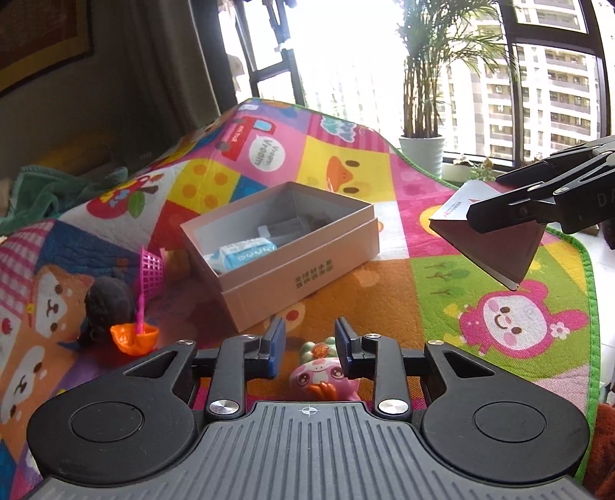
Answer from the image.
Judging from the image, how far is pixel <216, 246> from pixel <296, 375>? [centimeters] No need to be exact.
30
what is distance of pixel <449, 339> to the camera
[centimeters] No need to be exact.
22
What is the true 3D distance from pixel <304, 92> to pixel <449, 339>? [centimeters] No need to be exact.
283
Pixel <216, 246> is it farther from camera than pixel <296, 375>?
yes
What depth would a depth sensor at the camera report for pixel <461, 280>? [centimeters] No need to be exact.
29
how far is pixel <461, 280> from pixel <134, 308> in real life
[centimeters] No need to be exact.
38
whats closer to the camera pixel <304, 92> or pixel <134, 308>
pixel <134, 308>
